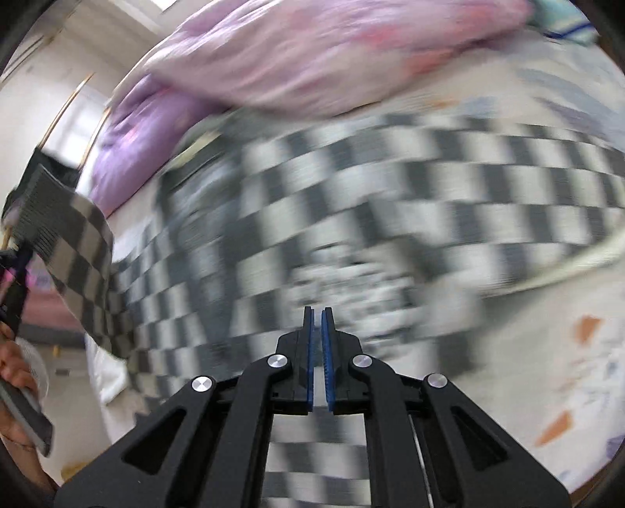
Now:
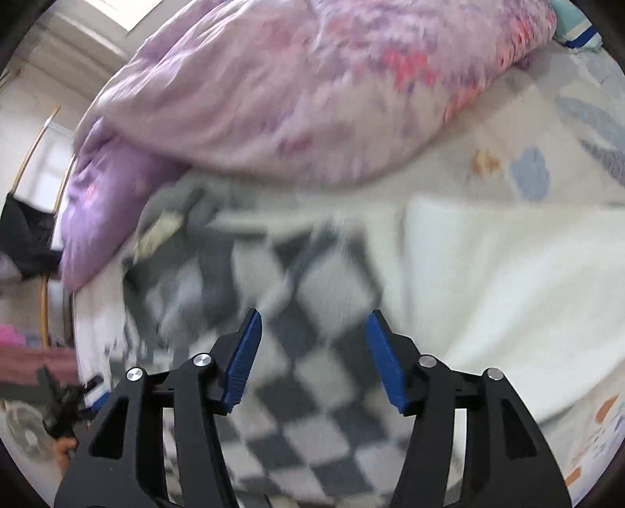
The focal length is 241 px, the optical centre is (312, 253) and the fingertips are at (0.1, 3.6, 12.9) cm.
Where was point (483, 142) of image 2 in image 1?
[441, 92]
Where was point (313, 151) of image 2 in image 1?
[318, 92]
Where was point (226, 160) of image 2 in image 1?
[258, 99]
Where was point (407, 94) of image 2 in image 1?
[382, 56]
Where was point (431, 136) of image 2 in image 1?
[399, 85]
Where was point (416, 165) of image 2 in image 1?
[386, 104]
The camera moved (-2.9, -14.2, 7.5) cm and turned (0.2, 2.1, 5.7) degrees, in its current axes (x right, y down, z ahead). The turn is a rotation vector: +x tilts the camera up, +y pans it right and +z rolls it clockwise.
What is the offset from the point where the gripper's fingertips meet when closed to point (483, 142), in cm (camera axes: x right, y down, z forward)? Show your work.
In image 1: (441, 92)
Lens distortion: large, but it mostly cancels out here
With the camera's turn undone = (441, 92) rotated by (-0.2, -2.1, -5.7) degrees = (413, 85)
Disparity in x = 413 - 483 = -70 px
Pixels from centre = 413 - 312 = 101 px
Depth = (focal length * move right - pixels from centre * move ahead) / disparity = (241 * (-2.9) - 101 * 7.5) / (-70) = (-698.9 - 757.5) / (-70) = -1456.4 / (-70) = 20.8 cm
Right of the camera ~ 20.1 cm
Down from the camera ~ -13.0 cm
From the fingertips = (right, down, depth) - fingertips = (20.1, -13.0, 20.8) - (0.1, 3.6, 12.9) = (20.0, -16.6, 7.9) cm
Between the fingers? no
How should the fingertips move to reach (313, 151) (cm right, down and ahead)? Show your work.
In image 1: (318, 92)
Lens distortion: too large to triangulate
Depth by eye ~ 22.8 cm
Right of the camera ~ 0.1 cm
Down from the camera ~ -10.4 cm
From the fingertips = (right, down, depth) - fingertips = (0.1, -10.4, 22.8) - (0.1, 3.6, 12.9) = (0.0, -14.0, 9.9) cm
Between the fingers? no
